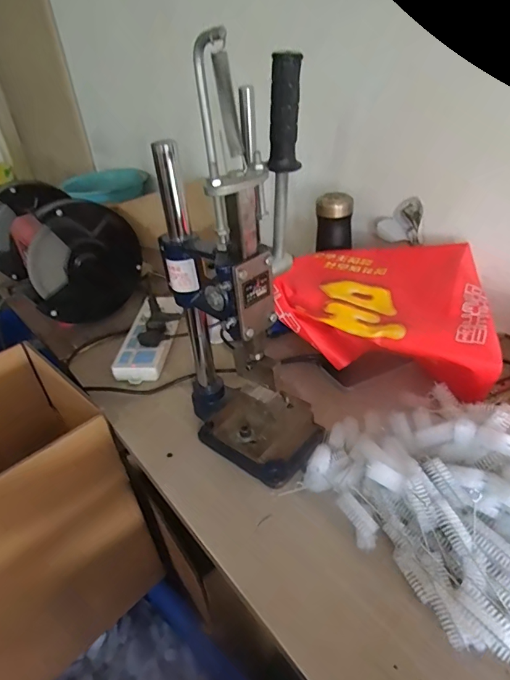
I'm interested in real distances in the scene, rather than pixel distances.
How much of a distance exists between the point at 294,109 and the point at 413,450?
0.388m

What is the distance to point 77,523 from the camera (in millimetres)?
666

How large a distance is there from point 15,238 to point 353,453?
2.843 feet

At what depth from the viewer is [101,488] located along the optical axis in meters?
0.673

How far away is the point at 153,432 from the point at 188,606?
2.033 feet

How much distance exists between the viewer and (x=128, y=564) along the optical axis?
76.3cm

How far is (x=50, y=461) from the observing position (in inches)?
23.29

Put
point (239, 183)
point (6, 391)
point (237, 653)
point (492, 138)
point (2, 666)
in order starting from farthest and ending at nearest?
point (237, 653) > point (6, 391) > point (492, 138) > point (2, 666) > point (239, 183)

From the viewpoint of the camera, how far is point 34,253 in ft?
2.558

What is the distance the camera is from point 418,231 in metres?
0.818

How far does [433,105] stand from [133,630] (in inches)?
48.74

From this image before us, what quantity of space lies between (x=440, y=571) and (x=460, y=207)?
23.98 inches

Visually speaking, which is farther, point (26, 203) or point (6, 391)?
point (26, 203)

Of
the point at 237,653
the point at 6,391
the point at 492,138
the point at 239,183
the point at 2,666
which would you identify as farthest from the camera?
the point at 237,653

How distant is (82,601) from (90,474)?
0.238 m

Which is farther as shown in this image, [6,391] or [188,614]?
[188,614]

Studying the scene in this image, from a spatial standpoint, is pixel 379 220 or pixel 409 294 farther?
pixel 379 220

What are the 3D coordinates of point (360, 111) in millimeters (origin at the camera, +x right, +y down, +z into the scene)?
(203, -439, 838)

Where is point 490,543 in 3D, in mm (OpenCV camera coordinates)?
(220, 191, 407)

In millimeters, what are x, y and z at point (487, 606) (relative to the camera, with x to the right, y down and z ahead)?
(206, 236, 385)

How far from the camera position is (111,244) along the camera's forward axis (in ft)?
2.799

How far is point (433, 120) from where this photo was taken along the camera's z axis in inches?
29.87

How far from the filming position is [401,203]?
0.824 m
